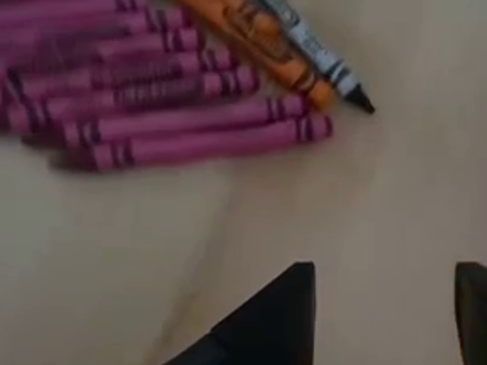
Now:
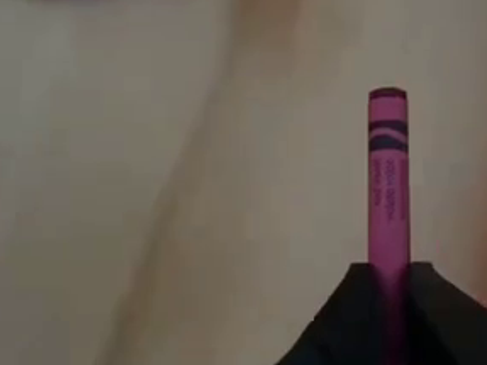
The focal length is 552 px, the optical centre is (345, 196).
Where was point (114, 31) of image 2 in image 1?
[112, 188]
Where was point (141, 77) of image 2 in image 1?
[135, 235]
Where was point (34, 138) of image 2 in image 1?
[16, 301]
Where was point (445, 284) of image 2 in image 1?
on the gripper
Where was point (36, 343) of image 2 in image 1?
out of view
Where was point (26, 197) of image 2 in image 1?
out of view
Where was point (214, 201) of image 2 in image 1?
out of view
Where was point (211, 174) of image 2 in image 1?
hidden
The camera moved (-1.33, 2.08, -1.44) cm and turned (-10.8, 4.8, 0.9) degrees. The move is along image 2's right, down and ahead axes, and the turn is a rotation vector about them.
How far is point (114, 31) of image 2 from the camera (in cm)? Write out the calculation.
Match in image 1: (112, 188)
Lens distortion: small
Without the rotation = (112, 188) rotated by (10.8, -4.8, -0.9) degrees = (49, 84)
Disparity in x = 49 - 114 = -65 px
Pixels from centre = 49 - 345 = -296 px
Depth = (focal length * move right - pixels from centre * move ahead) / disparity = (552 * (-1.33) - (-296) * (-1.44)) / (-65) = (-734.16 - 426.24) / (-65) = -1160.4 / (-65) = 17.9 cm
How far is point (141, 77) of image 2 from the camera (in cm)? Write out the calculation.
Match in image 1: (135, 235)
Lens distortion: small
Without the rotation = (135, 235) rotated by (10.8, -4.8, -0.9) degrees = (79, 134)
Disparity in x = 79 - 141 = -62 px
Pixels from centre = 79 - 345 = -266 px
Depth = (focal length * move right - pixels from centre * move ahead) / disparity = (552 * (-1.33) - (-266) * (-1.44)) / (-62) = (-734.16 - 383.04) / (-62) = -1117.2 / (-62) = 18.0 cm
